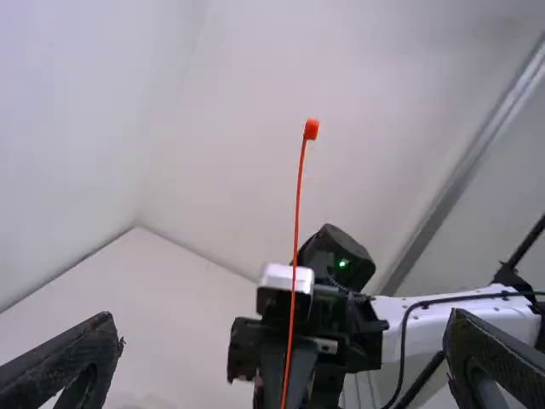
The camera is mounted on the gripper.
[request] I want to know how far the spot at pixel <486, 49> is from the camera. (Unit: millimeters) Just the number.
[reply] 803
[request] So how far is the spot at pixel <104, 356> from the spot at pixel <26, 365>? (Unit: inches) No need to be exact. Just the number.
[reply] 1
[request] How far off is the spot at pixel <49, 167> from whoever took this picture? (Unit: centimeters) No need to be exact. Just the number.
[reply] 58
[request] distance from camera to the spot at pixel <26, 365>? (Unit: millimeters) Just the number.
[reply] 64
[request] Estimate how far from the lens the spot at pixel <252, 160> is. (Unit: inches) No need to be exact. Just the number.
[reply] 38
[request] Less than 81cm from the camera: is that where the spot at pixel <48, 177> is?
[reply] Yes.
